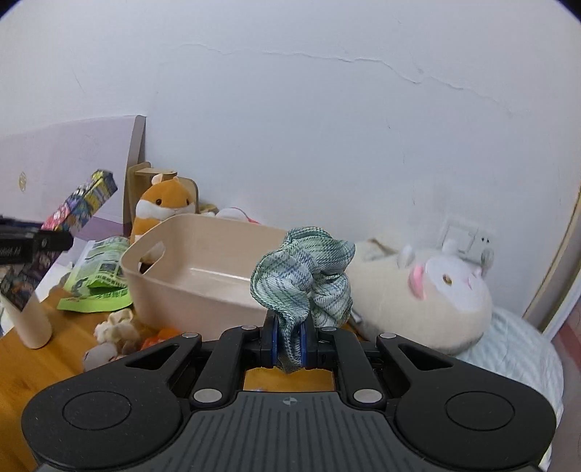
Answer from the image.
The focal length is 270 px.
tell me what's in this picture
a black gripper is in front of a cluttered wooden table with a white bin, some soft toys, a green packet and a striped cloth, against a plain pale wall.
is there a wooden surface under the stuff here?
yes, the things are sitting on a wooden surface.
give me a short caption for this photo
a robot gripper over a table of soft toys and a white bin.
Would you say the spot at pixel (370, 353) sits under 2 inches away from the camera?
No.
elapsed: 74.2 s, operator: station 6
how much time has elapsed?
74.2 s
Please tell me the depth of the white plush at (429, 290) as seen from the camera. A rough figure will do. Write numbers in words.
Thirteen inches.
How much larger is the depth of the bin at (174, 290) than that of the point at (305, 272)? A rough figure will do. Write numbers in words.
Six inches.
